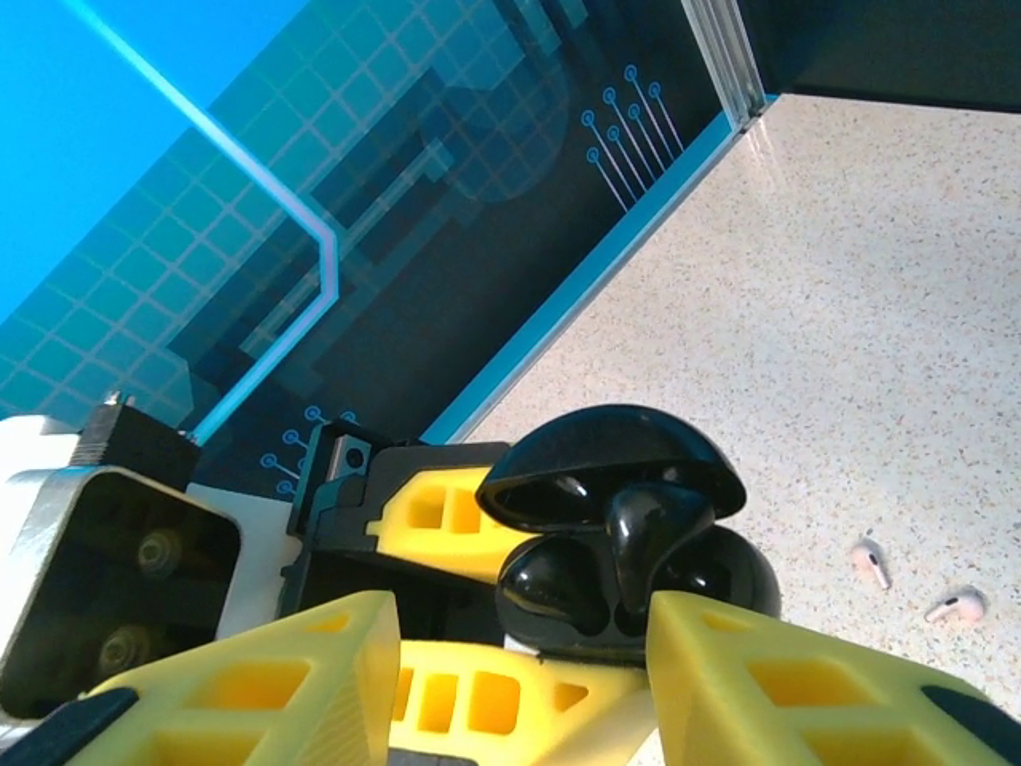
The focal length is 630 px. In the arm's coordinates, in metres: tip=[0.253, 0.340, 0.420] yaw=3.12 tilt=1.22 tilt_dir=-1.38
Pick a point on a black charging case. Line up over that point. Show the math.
Black charging case: pixel (589, 624)
Spot straight below the gripper: (597, 665)
Offset right in the picture ~ 0.001 m
Offset up in the picture ~ 0.006 m
Picture right, in the arm's axes = (cos(yaw), sin(yaw)) = (cos(3.12), sin(3.12)) = (-1.000, 0.022)
Picture up, in the arm's axes = (-sin(yaw), cos(yaw)) = (-0.022, -1.000)
Move = offset right * picture right + offset up * picture up = 0.001 * (-1.000, 0.022) + 0.006 * (-0.022, -1.000) = (-0.001, -0.006) m
Target = tip + move = (0.253, 0.340) + (-0.001, -0.006) = (0.252, 0.334) m
Distance to move = sqrt((-0.001)**2 + (-0.006)**2) = 0.006 m
Lined up before the move (within 0.02 m)? 0.006 < 0.02, so yes
